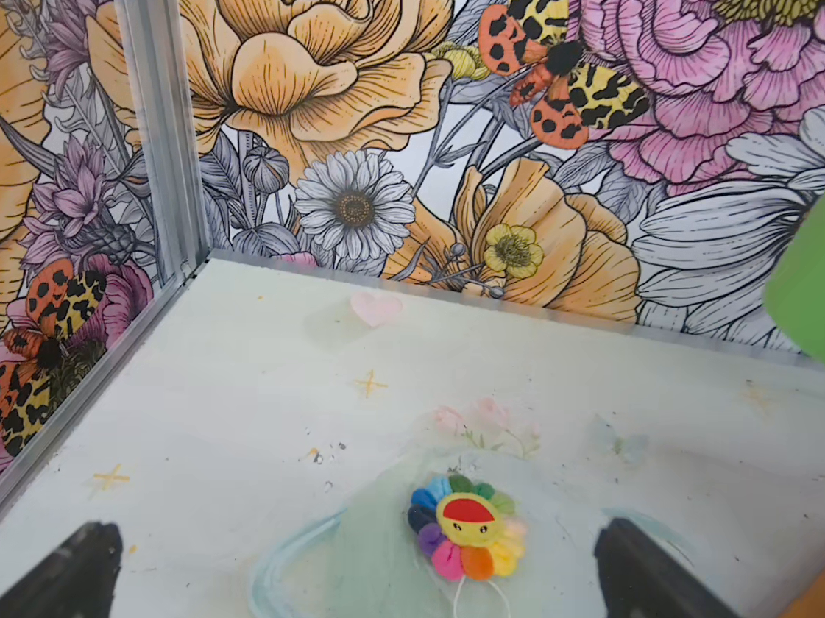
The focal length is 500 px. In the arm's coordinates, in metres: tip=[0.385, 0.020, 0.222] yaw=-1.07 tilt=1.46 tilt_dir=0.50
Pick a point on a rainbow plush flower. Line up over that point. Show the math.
Rainbow plush flower: pixel (465, 533)
Where the gripper would land: below the picture
Gap right in the picture ≈ 0.076 m
Gap up in the picture ≈ 0.117 m
Picture right, in the arm's axes = (cos(yaw), sin(yaw)) = (cos(-1.07), sin(-1.07)) = (0.480, -0.877)
Picture up, in the arm's axes = (-sin(yaw), cos(yaw)) = (0.877, 0.480)
Move = gap right × picture right + gap up × picture up = 0.076 × (0.480, -0.877) + 0.117 × (0.877, 0.480) = (0.139, -0.010) m
Goal = tip + move = (0.385, 0.020) + (0.139, -0.010) = (0.524, 0.010) m
Distance to move = √(0.139² + (-0.010)²) = 0.139 m
Lined up to begin with (within 0.02 m)? 0.139 ≥ 0.02, so no
